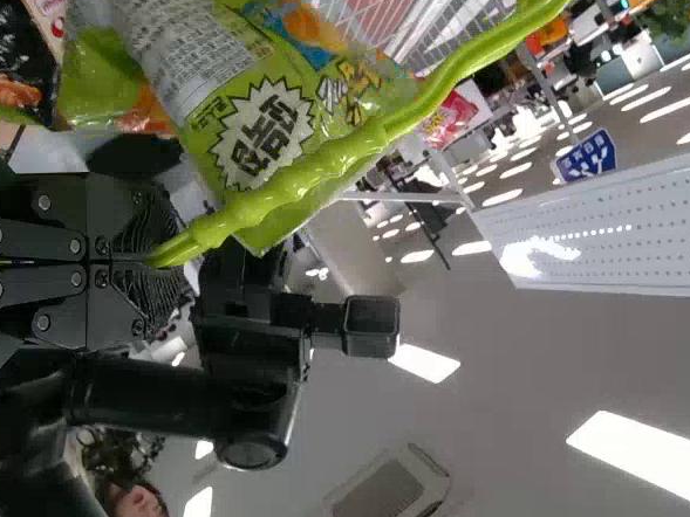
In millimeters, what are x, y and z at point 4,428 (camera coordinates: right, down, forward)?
(-315, 158, 415)

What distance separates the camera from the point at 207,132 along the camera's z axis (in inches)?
7.46

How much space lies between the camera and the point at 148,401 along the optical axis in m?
0.408

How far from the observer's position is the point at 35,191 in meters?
0.122

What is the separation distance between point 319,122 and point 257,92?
2.9 centimetres

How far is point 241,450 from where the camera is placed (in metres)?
0.370

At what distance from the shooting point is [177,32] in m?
0.208

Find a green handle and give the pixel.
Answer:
(314, 160)

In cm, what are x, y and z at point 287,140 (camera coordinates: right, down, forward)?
(-2.4, -4.9, 19.2)

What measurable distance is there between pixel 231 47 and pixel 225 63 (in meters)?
0.011

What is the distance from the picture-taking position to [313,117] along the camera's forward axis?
199mm

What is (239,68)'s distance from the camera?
19.8cm

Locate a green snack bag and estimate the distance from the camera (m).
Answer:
(245, 114), 0.191 m

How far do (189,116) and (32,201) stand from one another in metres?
0.088

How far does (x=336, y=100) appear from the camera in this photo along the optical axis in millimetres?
208
